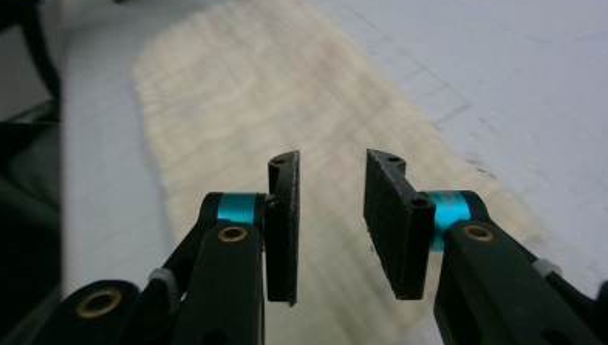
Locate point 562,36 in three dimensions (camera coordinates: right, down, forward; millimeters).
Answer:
(151, -80, 196)

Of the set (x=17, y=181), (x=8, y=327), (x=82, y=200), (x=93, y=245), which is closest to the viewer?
(x=93, y=245)

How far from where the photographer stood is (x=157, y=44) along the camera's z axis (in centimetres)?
29.6

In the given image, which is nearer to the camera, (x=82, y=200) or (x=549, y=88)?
(x=549, y=88)

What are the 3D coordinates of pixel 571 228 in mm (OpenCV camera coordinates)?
(110, 23, 140)

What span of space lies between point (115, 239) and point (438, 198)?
178 mm

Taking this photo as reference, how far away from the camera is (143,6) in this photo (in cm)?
34.5

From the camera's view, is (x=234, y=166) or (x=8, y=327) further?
(x=8, y=327)

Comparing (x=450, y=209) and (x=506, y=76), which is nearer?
(x=450, y=209)

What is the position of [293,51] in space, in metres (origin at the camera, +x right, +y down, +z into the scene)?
(-0.008, -0.089, 0.245)

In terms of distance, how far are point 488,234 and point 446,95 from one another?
141 mm

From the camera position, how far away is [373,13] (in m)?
0.249

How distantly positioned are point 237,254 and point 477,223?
51mm

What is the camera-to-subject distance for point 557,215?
144 millimetres

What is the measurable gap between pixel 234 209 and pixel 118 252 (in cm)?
13.9

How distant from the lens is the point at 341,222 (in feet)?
0.537

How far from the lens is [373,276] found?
0.481ft

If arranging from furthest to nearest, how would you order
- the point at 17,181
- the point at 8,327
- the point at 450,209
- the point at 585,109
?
1. the point at 17,181
2. the point at 8,327
3. the point at 585,109
4. the point at 450,209

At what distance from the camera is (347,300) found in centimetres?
14.3

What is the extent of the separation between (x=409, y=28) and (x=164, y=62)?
0.638ft

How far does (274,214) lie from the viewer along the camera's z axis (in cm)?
7.3

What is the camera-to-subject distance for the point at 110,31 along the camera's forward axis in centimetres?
33.2

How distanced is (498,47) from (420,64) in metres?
0.047
